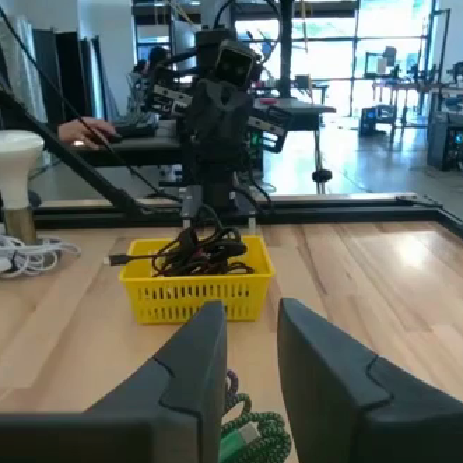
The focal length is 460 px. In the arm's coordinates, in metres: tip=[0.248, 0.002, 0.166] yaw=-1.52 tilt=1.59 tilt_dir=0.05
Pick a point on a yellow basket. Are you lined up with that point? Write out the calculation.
Yellow basket: pixel (167, 298)
Going straight down, the gripper lands: below the picture
Offset right in the picture ≈ -0.056 m
Offset up in the picture ≈ 0.308 m
Picture right, in the arm's axes = (cos(yaw), sin(yaw)) = (cos(-1.52), sin(-1.52)) = (0.051, -0.999)
Picture up, in the arm's axes = (-sin(yaw), cos(yaw)) = (0.999, 0.051)
Move = offset right × picture right + offset up × picture up = -0.056 × (0.051, -0.999) + 0.308 × (0.999, 0.051) = (0.305, 0.072) m
Goal = tip + move = (0.248, 0.002) + (0.305, 0.072) = (0.553, 0.074) m
Length of the move = √(0.305² + 0.072²) = 0.313 m
Lined up (within 0.02 m)? 0.313 ≥ 0.02, so no
